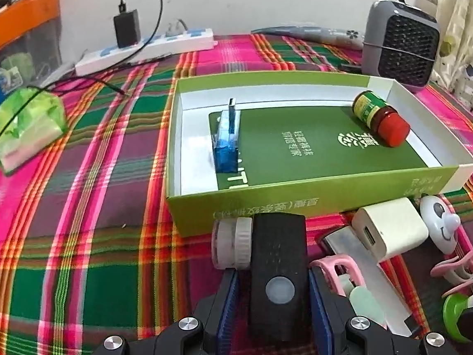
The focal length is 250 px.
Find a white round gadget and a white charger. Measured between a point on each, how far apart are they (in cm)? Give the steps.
White round gadget: pixel (231, 233), depth ≈ 12.0 cm
White charger: pixel (391, 227), depth ≈ 13.2 cm
Offset across the image ≈ 8.7 cm
Depth offset = 13.2 − 12.0 = 1.2 cm
Distance = √(offset across the image² + depth offset²) = √(8.7² + 1.2²) = 8.8 cm
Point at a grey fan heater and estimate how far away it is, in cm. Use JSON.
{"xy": [400, 45], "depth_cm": 24.9}
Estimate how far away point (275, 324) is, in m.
0.10
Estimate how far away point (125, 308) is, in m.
0.11
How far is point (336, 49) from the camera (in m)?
0.41
